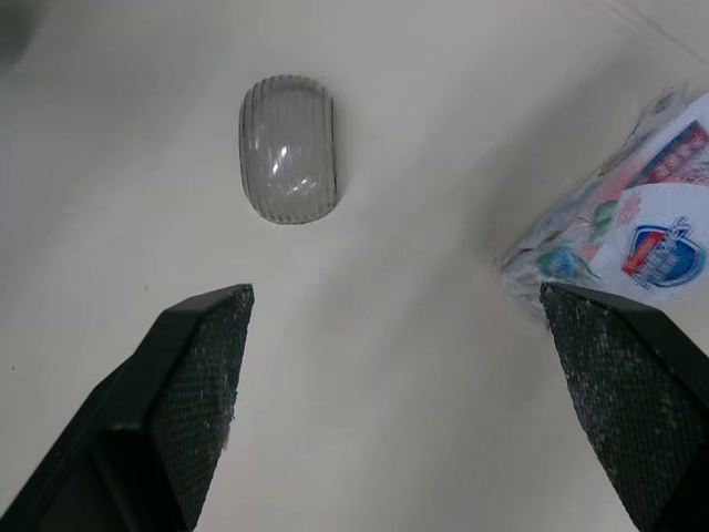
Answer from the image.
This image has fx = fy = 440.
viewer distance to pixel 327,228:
17cm
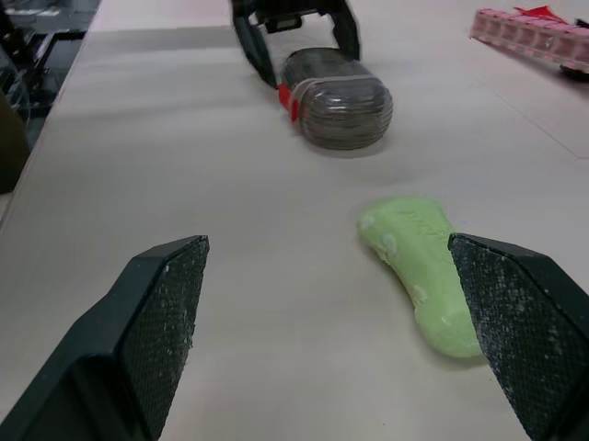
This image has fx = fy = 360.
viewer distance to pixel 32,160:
23cm
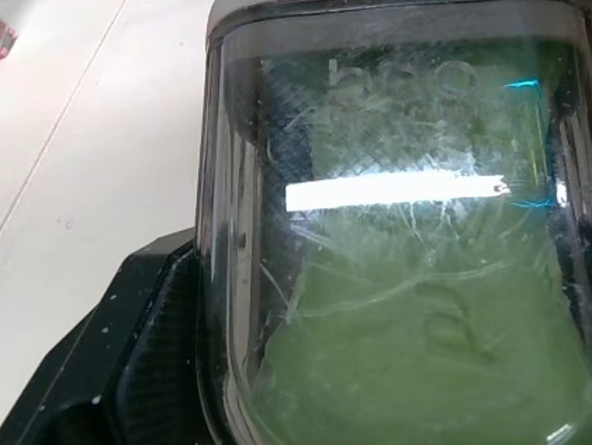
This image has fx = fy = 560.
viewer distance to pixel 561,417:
6cm
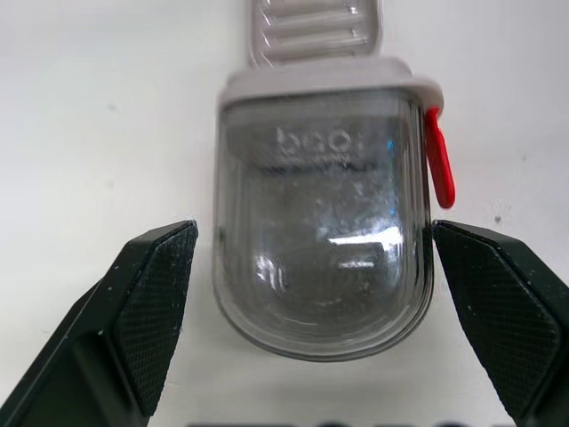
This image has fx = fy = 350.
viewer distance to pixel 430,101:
10cm
